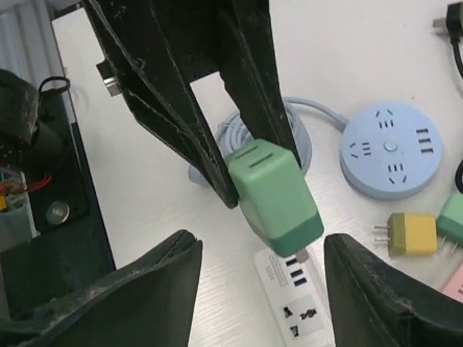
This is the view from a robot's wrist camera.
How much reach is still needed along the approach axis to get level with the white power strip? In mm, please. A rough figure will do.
approx. 110 mm
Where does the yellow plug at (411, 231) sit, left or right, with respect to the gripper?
right
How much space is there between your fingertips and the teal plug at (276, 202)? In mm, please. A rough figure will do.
approx. 30 mm
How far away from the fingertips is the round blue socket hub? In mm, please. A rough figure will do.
approx. 335 mm
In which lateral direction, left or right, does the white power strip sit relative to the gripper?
right
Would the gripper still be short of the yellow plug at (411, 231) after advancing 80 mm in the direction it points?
yes
